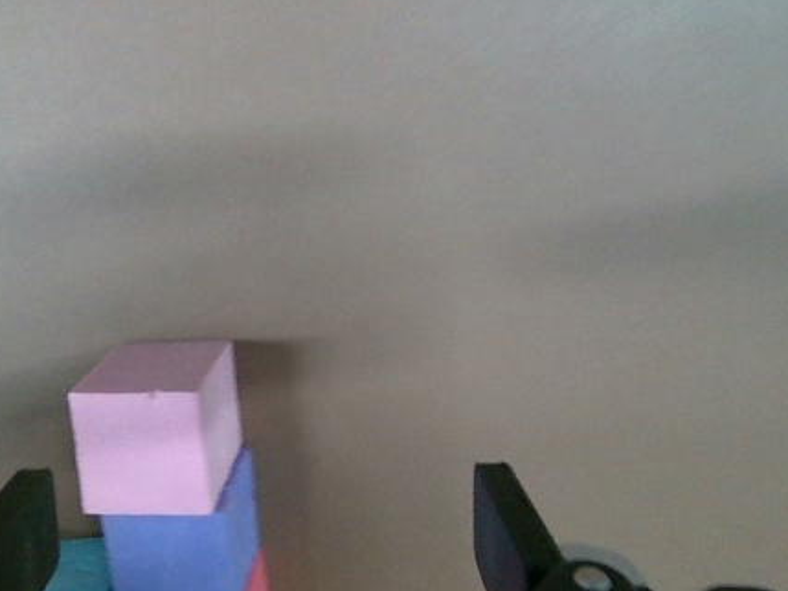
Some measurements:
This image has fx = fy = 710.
Determine the left-right offset of the light blue block located at column 177, row 566 from the fingertips. Roughly is fine.
5 centimeters to the left
From the tips of the fingers, how far forward along the approach axis is the pink block located at column 153, row 410? Roughly is fine.
14 centimeters
Relative to my gripper, is the pink block located at column 153, row 410 on the left or the right?
Left
How far forward along the gripper's axis does the light blue block located at column 177, row 566 sit relative to the gripper's fingertips? Roughly is fine.
15 centimeters
vertical offset, wrist-cam image, gripper line to the light blue block located at column 177, row 566
Roughly is fine.
12 centimeters down
